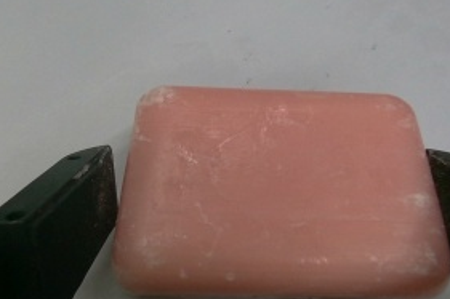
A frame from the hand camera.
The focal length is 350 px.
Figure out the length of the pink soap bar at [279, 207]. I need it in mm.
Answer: 66 mm
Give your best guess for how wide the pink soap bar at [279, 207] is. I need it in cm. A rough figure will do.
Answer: 5 cm
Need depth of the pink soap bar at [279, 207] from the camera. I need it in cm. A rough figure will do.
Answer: 7 cm
